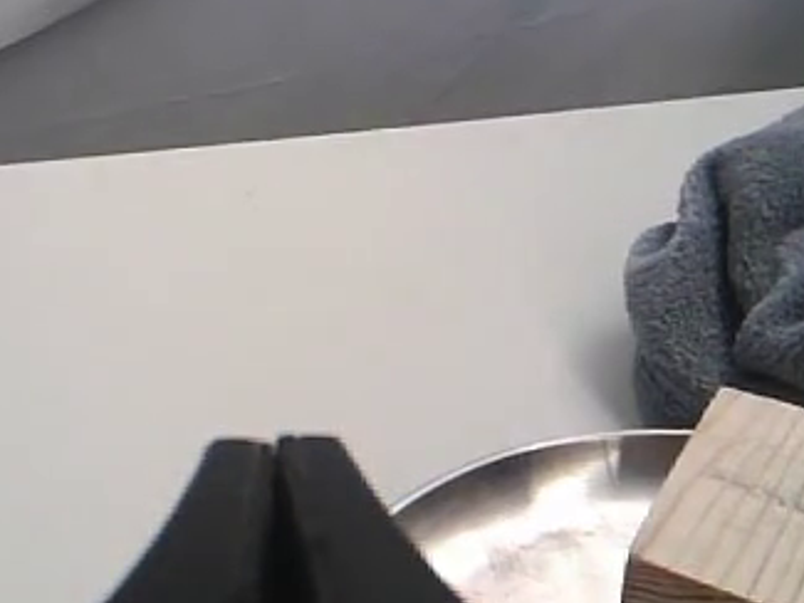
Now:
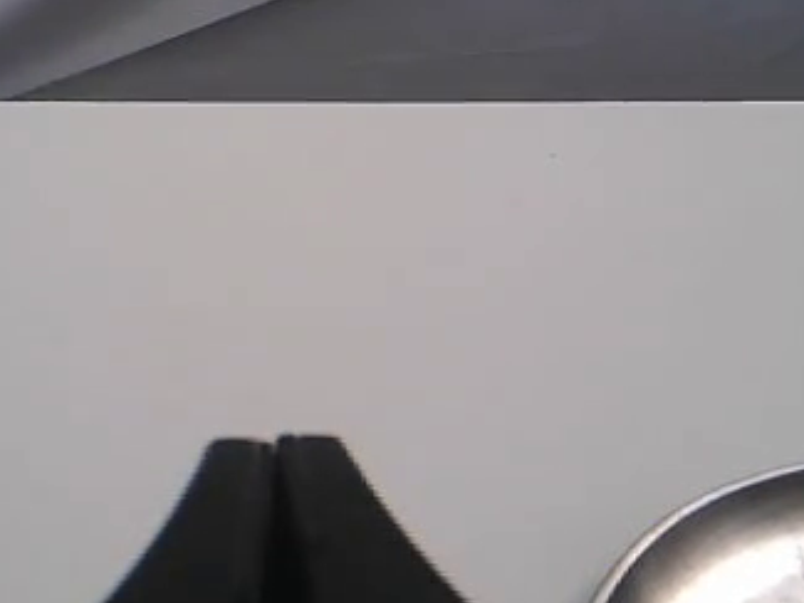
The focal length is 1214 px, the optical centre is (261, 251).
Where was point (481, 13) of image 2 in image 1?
[181, 60]
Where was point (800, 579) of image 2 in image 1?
[487, 570]
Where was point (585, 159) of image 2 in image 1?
[276, 194]
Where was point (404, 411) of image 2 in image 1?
[114, 465]
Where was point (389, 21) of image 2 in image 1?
[92, 74]
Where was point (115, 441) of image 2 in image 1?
out of view
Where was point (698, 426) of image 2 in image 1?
[391, 438]
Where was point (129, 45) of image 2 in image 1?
out of view
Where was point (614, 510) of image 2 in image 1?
hidden
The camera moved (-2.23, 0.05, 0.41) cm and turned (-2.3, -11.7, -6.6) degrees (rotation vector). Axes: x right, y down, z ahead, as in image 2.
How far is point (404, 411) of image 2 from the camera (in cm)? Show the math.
In image 1: (114, 465)
Lens distortion: small
With the camera's turn undone = (114, 465) rotated by (2.3, 11.7, 6.6) degrees = (342, 410)
Shift in x = 342 − 404 = -62 px
Pixels from centre = 342 − 261 = 81 px
Depth = (focal length × move right − pixels from centre × move ahead) ÷ shift = (1214 × (-2.23) − 81 × 0.41) ÷ (-62) = (-2707.22 − 33.21) ÷ (-62) = -2740.43 ÷ (-62) = 44.2 cm
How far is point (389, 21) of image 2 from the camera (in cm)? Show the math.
In image 1: (92, 74)
Lens distortion: small
With the camera's turn undone = (92, 74) rotated by (2.3, 11.7, 6.6) degrees = (365, 21)
Shift in x = 365 − 389 = -24 px
Pixels from centre = 365 − 261 = 104 px
Depth = (focal length × move right − pixels from centre × move ahead) ÷ shift = (1214 × (-2.23) − 104 × 0.41) ÷ (-24) = (-2707.22 − 42.64) ÷ (-24) = -2749.86 ÷ (-24) = 114.6 cm
